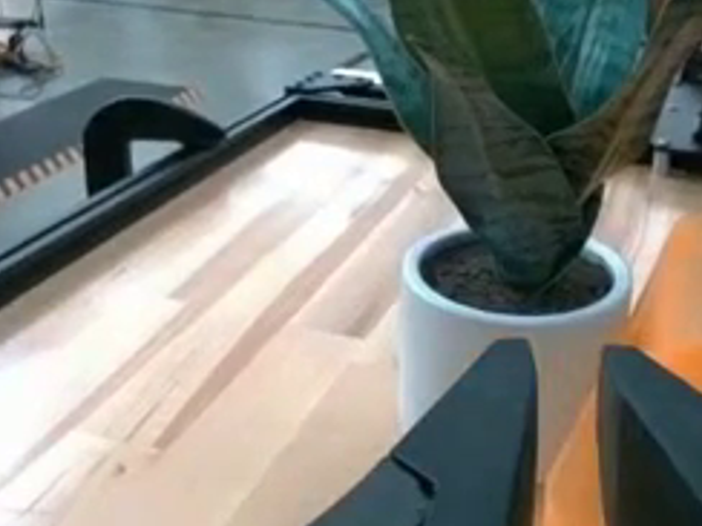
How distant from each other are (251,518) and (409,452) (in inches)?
11.10

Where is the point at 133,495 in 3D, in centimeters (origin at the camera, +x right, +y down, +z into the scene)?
(-7.8, 8.5, 35.9)

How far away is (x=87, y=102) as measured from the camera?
3.350 meters

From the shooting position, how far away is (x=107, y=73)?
11.112ft

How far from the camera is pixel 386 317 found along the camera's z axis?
47.8 centimetres

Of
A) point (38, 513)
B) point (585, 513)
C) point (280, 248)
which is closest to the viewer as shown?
point (585, 513)

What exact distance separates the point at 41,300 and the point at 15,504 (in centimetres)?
15.9

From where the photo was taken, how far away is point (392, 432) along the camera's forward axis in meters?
0.391

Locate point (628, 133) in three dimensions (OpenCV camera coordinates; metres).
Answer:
(0.098, -0.046, 0.318)

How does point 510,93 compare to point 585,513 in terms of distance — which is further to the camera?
point 510,93

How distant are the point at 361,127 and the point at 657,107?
459 millimetres

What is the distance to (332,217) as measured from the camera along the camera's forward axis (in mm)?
593

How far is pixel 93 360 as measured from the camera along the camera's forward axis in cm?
44.4

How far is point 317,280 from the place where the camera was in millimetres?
515

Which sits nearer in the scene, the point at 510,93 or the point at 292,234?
the point at 510,93

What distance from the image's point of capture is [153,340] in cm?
46.0

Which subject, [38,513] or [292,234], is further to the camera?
[292,234]

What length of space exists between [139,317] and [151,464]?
119 millimetres

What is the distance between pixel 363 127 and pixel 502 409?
68.2cm

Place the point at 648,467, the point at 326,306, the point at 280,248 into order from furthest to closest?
the point at 280,248 → the point at 326,306 → the point at 648,467

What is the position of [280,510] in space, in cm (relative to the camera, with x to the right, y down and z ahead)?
(-2.4, 9.0, 35.0)

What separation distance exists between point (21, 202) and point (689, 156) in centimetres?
220.8

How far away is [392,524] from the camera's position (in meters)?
0.066
